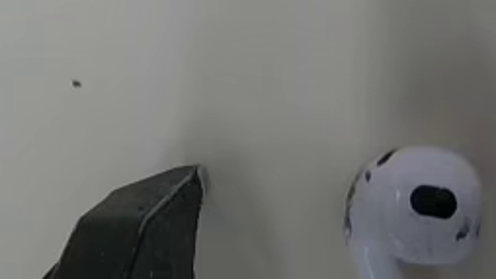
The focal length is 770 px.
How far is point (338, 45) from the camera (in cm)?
9.8
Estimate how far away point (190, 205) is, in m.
0.10
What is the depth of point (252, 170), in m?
0.10
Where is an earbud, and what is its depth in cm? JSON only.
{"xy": [414, 199], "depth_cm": 9.7}
